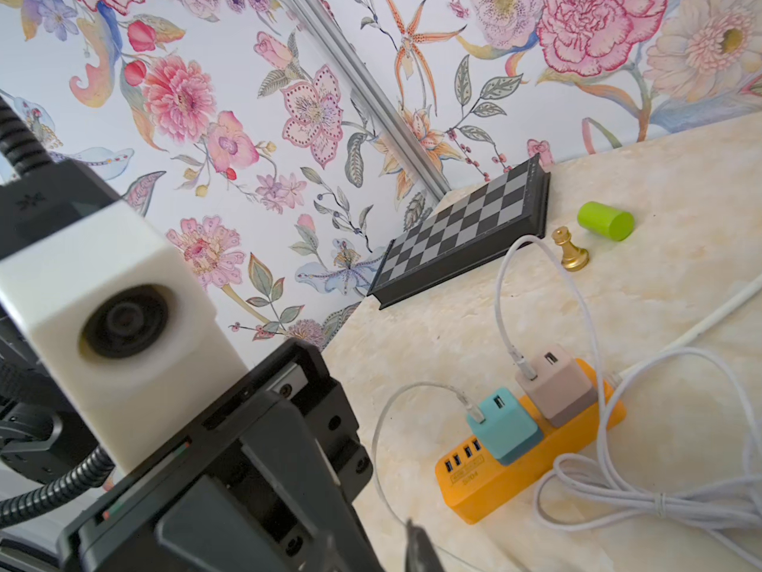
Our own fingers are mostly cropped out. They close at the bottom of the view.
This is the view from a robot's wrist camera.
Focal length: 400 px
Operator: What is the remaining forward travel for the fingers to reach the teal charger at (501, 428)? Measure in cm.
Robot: 17.4 cm
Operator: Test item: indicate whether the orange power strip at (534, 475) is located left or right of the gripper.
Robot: Right
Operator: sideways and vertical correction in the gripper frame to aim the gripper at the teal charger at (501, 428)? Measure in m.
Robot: 0.098 m right and 0.106 m down
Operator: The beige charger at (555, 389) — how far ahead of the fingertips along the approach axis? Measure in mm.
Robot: 178 mm
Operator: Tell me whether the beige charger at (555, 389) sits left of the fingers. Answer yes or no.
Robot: No
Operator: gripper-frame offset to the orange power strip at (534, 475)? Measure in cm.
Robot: 13.2 cm right, 15.4 cm down and 17.7 cm forward
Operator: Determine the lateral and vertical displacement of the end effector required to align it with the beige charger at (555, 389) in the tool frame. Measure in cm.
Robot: 13.3 cm right and 7.7 cm down
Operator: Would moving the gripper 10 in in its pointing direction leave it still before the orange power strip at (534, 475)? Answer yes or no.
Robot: No
